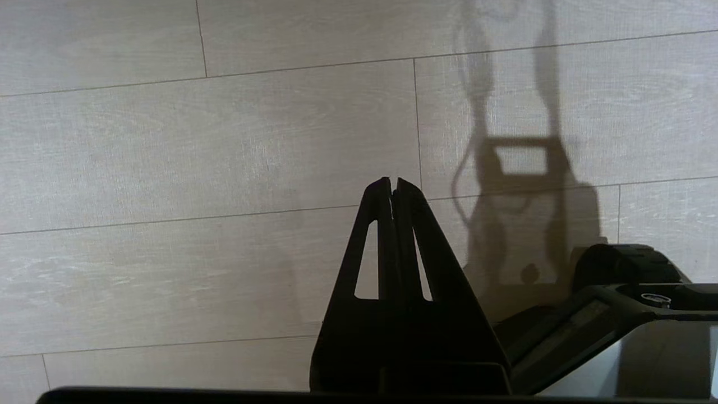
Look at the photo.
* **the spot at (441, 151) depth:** 51.4 cm.
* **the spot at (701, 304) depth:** 30.7 cm.
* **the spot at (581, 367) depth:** 30.1 cm.
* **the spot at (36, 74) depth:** 50.7 cm.
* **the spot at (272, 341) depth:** 56.1 cm.
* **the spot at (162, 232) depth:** 53.9 cm.
